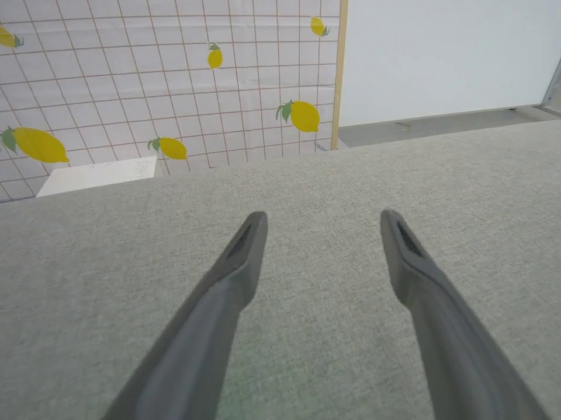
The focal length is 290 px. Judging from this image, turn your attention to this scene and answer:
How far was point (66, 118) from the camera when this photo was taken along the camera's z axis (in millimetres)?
630

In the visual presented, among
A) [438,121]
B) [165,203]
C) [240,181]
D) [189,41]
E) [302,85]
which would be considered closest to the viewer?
[165,203]

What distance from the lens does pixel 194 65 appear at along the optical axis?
627 millimetres

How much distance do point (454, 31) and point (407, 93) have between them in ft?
0.841

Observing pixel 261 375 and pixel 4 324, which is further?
pixel 4 324

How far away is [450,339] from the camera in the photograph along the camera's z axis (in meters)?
0.059

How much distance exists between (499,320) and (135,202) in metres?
0.222

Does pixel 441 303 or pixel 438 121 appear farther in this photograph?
pixel 438 121

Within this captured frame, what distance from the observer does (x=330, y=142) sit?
832mm

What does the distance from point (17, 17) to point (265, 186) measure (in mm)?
628

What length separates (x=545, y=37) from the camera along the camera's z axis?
99.0cm

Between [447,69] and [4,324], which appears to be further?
[447,69]

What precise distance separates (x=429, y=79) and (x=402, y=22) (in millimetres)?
249

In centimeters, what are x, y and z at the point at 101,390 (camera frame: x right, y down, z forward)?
(-6.2, 6.3, 10.5)

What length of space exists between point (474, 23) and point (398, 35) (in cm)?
31.8

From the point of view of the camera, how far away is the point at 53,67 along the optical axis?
56.9 centimetres

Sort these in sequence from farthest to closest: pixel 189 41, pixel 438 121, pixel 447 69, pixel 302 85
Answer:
pixel 438 121 > pixel 447 69 > pixel 302 85 > pixel 189 41

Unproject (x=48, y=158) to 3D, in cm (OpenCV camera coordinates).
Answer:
(-51.7, -11.5, 67.3)

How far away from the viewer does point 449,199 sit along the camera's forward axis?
0.611 ft

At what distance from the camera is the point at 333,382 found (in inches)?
3.95

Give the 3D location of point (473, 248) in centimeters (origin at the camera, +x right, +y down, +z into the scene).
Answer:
(10.6, 2.2, 14.7)

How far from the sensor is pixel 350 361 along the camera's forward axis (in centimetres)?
10.5

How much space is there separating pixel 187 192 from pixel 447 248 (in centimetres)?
17.4
